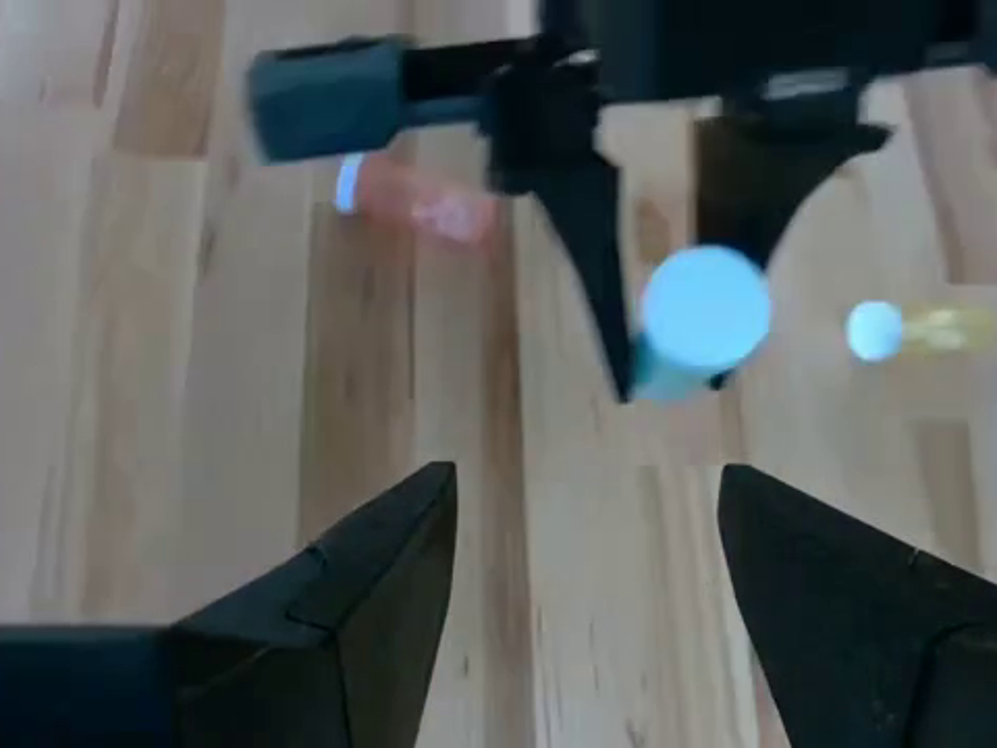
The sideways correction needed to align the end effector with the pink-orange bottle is 0.07 m left.
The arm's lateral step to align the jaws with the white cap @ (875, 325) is 0.14 m right.
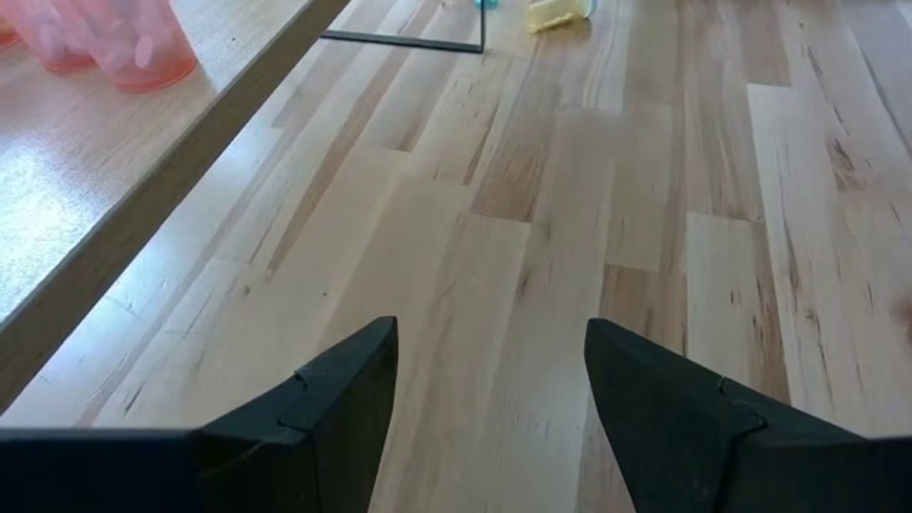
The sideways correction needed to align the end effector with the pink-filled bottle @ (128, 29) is 0.09 m left.
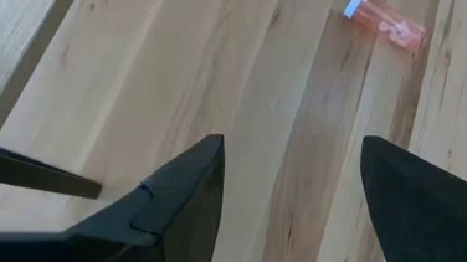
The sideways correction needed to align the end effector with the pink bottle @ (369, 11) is 0.07 m right.
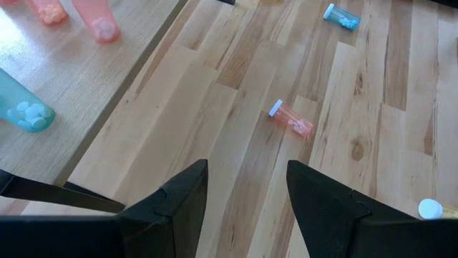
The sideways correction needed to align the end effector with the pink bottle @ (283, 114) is 0.07 m right.
